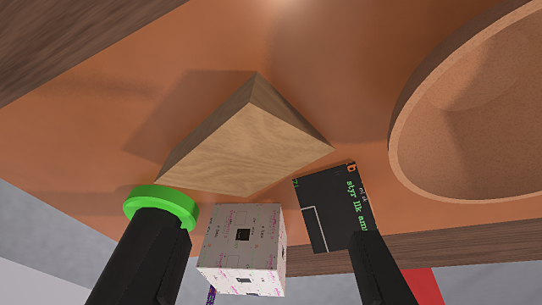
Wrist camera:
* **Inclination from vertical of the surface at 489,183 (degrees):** 20 degrees
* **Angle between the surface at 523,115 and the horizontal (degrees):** 50 degrees
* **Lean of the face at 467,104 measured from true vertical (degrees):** 89 degrees
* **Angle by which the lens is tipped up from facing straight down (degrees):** 45 degrees
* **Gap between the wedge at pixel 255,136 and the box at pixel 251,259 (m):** 0.011 m
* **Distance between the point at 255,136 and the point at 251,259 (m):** 0.138 m
